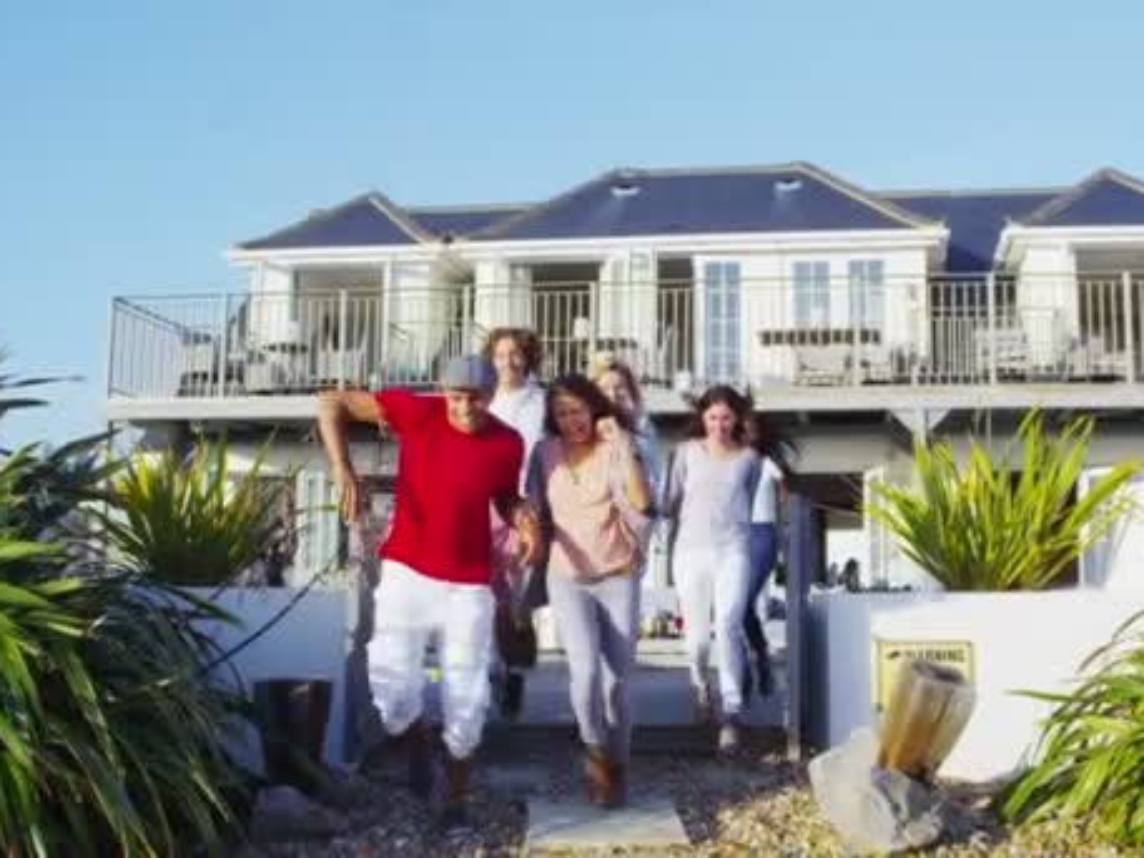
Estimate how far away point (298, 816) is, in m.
4.551
